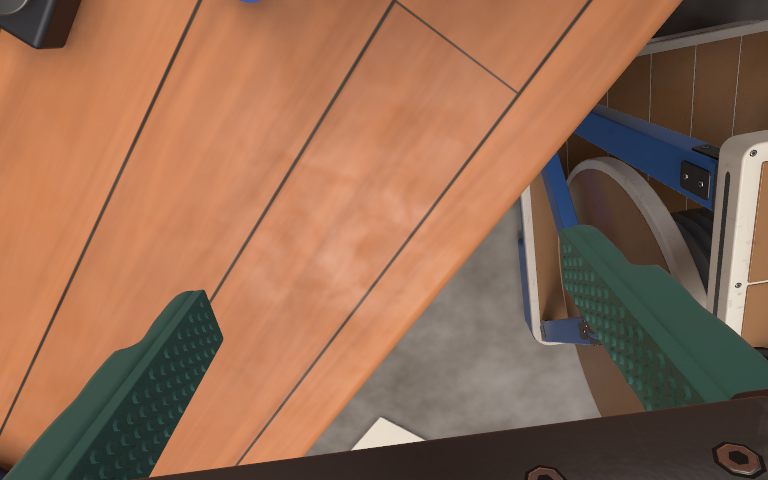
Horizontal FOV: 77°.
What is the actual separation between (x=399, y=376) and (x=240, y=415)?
1.100 m

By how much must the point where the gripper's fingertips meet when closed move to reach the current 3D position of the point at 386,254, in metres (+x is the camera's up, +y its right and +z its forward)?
(0.004, 0.003, 0.214)

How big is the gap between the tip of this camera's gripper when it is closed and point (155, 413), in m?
0.071

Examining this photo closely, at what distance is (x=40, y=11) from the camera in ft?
0.906

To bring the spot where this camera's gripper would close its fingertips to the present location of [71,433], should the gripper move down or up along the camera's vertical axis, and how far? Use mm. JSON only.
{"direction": "down", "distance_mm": 25}

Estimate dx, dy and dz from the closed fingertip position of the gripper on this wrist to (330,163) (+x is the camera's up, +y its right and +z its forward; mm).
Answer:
(69, -37, 187)

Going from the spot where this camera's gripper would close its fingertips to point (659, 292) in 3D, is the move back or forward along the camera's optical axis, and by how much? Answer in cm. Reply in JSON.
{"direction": "back", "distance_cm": 4.9}

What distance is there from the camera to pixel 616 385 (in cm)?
86.3

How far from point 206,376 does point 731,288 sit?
45.6 cm

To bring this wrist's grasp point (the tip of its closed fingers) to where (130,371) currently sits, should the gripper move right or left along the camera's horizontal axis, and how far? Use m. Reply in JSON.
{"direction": "left", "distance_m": 0.061}

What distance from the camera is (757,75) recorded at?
0.977 m

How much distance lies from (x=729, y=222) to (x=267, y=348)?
0.395 metres

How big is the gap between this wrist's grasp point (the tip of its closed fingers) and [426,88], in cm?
20.3

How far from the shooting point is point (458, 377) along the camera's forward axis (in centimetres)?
148.4

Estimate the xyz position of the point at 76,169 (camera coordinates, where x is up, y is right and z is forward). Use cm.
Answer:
(5.0, -22.0, 34.3)

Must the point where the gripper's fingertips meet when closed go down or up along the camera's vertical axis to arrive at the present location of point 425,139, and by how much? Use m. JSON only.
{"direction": "up", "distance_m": 0.084}

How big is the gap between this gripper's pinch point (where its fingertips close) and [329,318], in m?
0.247

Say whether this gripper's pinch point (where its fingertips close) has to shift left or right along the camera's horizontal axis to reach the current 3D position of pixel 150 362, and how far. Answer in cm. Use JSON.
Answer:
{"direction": "left", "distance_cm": 5.7}

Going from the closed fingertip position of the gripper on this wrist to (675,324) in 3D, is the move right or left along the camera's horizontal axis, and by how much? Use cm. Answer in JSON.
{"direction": "right", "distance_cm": 5.7}

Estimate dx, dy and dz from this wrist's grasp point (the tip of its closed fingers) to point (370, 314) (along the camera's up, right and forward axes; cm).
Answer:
(-4.5, -1.0, 23.6)
